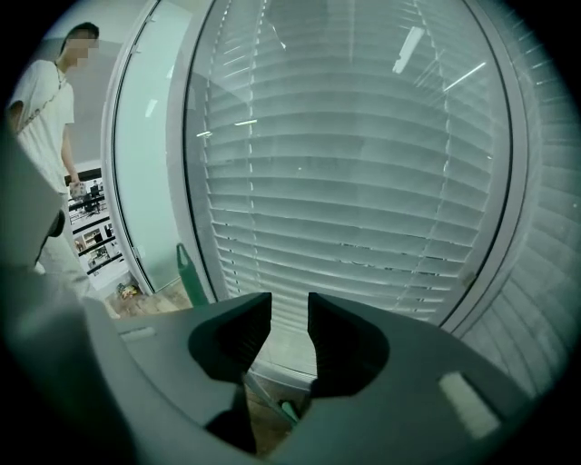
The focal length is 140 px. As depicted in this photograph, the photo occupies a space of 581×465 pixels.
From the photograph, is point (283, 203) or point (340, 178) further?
point (283, 203)

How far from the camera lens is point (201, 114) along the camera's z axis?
0.134 meters

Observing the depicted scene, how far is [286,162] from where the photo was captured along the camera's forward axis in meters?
0.134

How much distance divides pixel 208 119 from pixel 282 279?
24.1cm

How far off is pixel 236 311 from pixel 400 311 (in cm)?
21.1

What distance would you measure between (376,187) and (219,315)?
15.4 cm

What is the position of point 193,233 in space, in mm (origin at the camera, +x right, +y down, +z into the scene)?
(-152, 10, 188)

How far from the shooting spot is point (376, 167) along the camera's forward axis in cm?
11.0

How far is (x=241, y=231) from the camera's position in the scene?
18.3cm

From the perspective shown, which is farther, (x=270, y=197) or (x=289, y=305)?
(x=289, y=305)

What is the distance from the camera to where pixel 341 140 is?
111 millimetres

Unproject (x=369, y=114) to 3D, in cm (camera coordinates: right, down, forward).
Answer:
(7.2, -10.4, 9.5)

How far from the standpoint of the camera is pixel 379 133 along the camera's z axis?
0.098 m

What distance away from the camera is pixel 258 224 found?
0.557 feet

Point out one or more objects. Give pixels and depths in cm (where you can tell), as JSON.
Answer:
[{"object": "frosted glass panel", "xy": [145, 163]}, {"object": "slatted blinds", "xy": [362, 182], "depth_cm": 11.9}, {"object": "broom", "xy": [187, 273]}]

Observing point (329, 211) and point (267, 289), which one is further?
point (267, 289)

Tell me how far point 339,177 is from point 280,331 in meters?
0.281

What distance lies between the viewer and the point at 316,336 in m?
0.085
